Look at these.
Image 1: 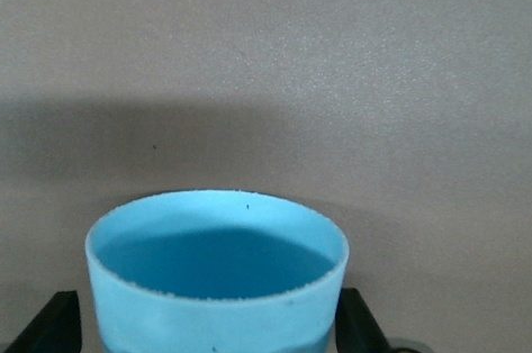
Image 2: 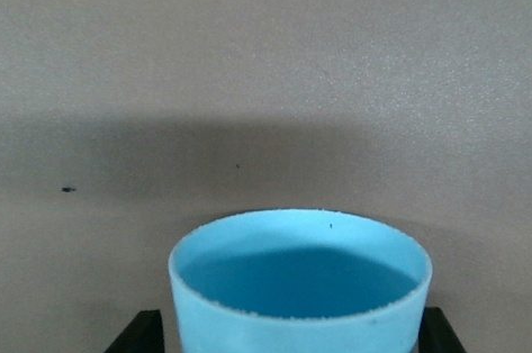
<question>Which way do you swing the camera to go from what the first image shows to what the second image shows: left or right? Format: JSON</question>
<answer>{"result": "left"}</answer>
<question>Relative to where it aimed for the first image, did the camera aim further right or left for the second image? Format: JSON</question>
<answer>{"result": "left"}</answer>
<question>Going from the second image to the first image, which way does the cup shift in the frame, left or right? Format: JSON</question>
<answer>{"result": "left"}</answer>
